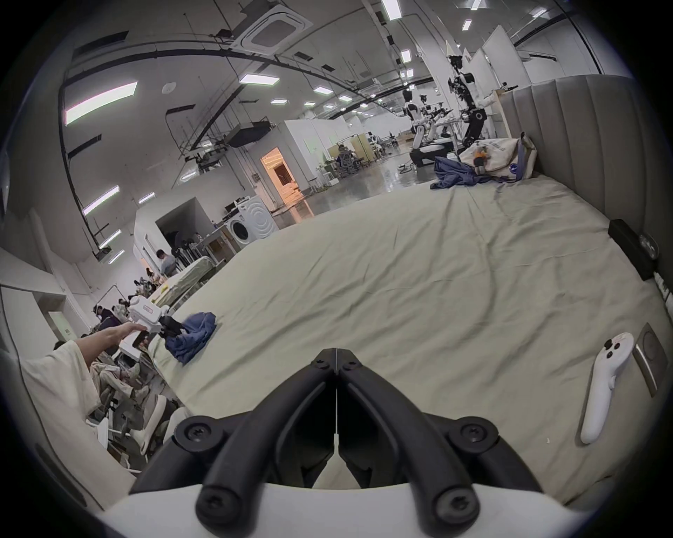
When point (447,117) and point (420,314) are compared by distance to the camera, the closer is point (420,314).
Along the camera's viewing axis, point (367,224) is 2 feet out.
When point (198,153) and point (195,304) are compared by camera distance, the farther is point (198,153).
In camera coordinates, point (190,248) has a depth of 19 feet.
